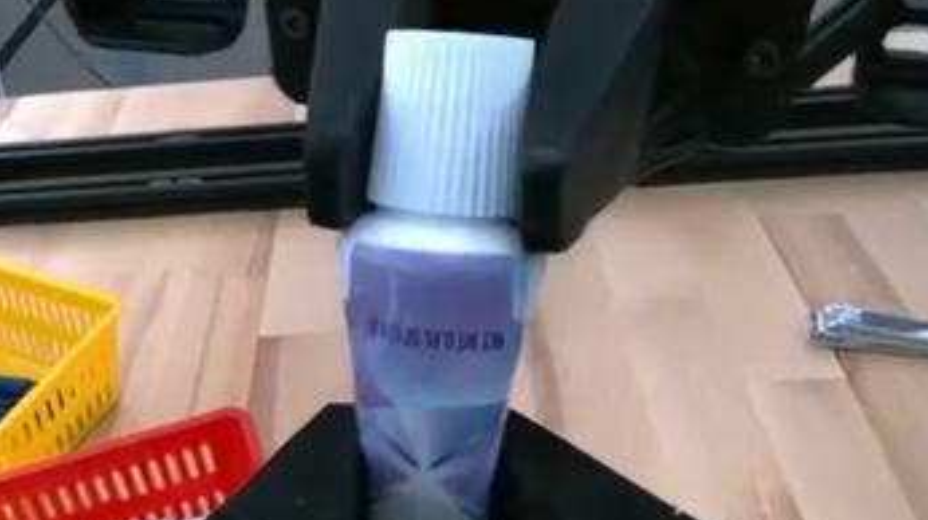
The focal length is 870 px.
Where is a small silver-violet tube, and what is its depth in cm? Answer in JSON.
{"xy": [433, 390], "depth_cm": 8.7}
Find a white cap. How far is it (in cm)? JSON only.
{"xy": [449, 127], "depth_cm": 8.4}
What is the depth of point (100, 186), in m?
0.551
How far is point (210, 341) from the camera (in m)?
0.450
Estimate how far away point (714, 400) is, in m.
0.388
